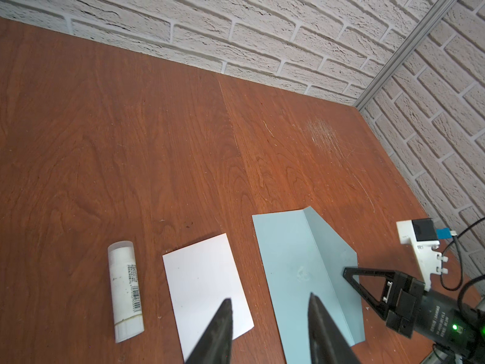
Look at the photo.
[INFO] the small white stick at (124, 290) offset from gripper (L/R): left by 6in
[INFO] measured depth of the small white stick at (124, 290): 9in
